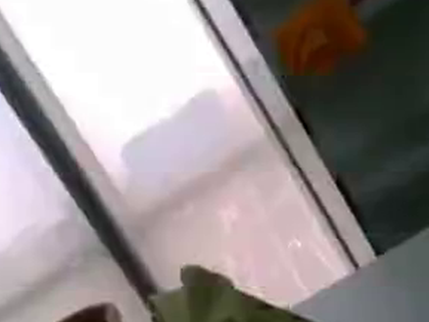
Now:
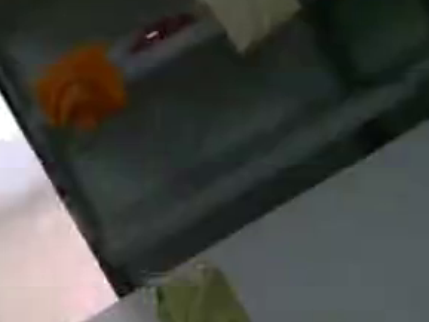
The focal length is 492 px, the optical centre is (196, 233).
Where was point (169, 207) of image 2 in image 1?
[403, 152]
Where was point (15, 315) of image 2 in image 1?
[225, 275]
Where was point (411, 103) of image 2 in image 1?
out of view
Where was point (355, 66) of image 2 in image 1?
out of view
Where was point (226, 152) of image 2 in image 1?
out of view
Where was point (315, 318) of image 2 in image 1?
out of view
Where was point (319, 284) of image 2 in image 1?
out of view
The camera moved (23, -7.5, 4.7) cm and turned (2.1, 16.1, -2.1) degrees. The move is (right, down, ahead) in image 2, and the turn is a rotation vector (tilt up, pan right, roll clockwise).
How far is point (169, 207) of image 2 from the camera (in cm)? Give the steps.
Same point in image 1: (403, 152)
Lens distortion: small
Without the rotation = (403, 152) rotated by (-2.1, -16.1, 2.1) degrees = (256, 180)
Parallax in x = 256 - 169 = 87 px
Pixels from centre = 256 - 196 = 60 px
Depth = (focal length * move right - pixels from centre * move ahead) / parallax = (492 * 23 - 60 * 4.7) / 87 = (11316 - 282) / 87 = 11034 / 87 = 126.8 cm
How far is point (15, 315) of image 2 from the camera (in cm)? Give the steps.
Same point in image 1: (225, 275)
Lens distortion: small
Without the rotation = (225, 275) rotated by (-2.1, -16.1, 2.1) degrees = (83, 293)
Parallax in x = 83 - 15 = 68 px
Pixels from centre = 83 - 196 = -113 px
Depth = (focal length * move right - pixels from centre * move ahead) / parallax = (492 * 23 - (-113) * 4.7) / 68 = (11316 - (-531.1)) / 68 = 11847.1 / 68 = 174.2 cm
